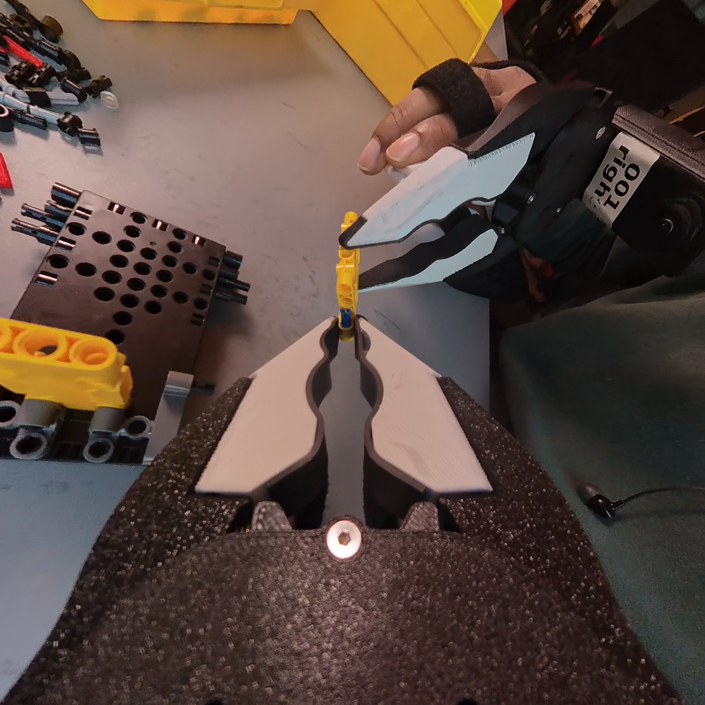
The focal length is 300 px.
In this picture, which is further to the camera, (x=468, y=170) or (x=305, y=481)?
(x=468, y=170)

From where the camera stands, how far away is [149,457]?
0.330 feet

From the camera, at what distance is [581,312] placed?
0.262 metres

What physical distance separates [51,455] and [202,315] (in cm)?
6.9

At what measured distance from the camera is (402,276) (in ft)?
0.531

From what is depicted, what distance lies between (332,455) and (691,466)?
0.203 metres

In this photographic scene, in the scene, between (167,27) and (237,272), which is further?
(167,27)

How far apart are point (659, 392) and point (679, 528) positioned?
3.12 inches

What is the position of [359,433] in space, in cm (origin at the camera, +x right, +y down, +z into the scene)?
(0.5, 5.1, 18.7)

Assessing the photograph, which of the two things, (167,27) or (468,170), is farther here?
(167,27)

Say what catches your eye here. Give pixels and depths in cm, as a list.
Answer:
- black perforated plate (126, 274): 12.0 cm
- small yellow connector (346, 335): 14.8 cm
- yellow brick (65, 365): 5.9 cm

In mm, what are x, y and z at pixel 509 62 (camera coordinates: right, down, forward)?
(89, -163, 167)

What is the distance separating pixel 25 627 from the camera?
0.095 metres

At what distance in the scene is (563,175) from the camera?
0.167 meters

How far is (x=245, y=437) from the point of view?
0.249 feet

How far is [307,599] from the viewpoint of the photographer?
0.045 meters

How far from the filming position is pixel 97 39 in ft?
0.562

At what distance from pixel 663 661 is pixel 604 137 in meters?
0.272
